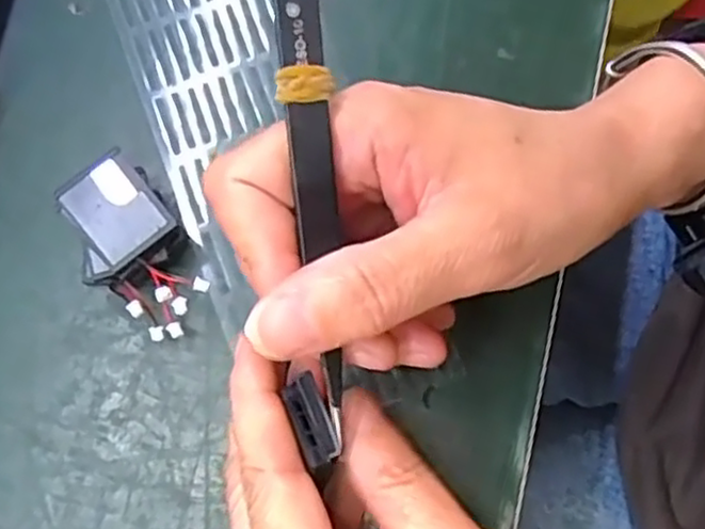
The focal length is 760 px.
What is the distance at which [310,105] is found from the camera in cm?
18.7

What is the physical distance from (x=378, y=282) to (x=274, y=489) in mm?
60

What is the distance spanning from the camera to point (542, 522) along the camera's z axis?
422mm

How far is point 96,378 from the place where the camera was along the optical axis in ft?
0.832

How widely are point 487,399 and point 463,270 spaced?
0.290 feet

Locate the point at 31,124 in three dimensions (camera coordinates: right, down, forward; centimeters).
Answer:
(-11.3, -5.0, 26.8)

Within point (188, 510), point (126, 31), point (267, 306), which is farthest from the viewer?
point (126, 31)

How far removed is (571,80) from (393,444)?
0.150 m

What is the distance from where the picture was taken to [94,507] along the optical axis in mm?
245

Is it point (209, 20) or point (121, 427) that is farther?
point (209, 20)

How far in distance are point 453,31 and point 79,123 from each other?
13.8 cm

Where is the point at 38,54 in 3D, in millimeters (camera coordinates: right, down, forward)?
(-113, -76, 274)

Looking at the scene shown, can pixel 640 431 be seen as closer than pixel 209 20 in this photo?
No

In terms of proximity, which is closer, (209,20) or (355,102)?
(355,102)

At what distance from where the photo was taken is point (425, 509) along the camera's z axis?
202 mm

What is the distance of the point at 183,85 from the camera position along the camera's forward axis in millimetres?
275

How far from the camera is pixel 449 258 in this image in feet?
0.605

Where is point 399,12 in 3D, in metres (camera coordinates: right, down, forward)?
(0.017, -0.093, 0.281)

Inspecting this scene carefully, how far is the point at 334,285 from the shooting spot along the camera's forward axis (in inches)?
7.06

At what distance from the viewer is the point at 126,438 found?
250 millimetres

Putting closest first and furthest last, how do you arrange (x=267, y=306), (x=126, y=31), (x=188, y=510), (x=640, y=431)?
(x=267, y=306)
(x=188, y=510)
(x=126, y=31)
(x=640, y=431)

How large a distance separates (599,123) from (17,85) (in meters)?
0.198

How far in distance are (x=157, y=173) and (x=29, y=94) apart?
54mm
